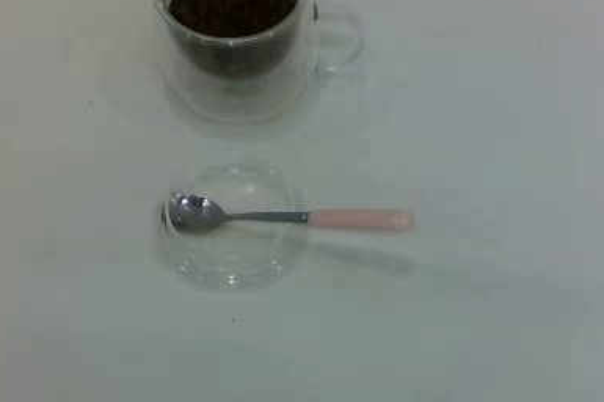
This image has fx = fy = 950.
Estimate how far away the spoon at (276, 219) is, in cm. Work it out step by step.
Actual size ~ 14.1 cm
Opposite edges: (167, 211), (407, 230)
Size in the image = sqrt((407 - 167)**2 + (230 - 211)**2) = 241 px
Depth = focal length * actual size / size in the image = 950 * 14.1 / 241 = 55.6 cm
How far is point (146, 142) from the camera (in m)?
0.59
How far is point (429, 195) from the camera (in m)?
0.57
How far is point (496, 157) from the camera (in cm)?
58.4
